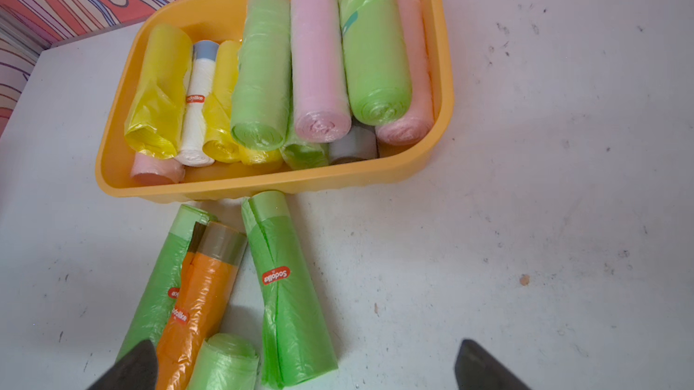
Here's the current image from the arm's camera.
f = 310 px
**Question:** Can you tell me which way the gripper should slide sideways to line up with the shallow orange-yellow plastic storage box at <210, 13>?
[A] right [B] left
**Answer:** [B] left

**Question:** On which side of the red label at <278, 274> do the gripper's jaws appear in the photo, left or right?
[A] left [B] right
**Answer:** [B] right

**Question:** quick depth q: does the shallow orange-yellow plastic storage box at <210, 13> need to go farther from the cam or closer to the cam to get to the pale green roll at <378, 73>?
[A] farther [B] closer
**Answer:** [B] closer

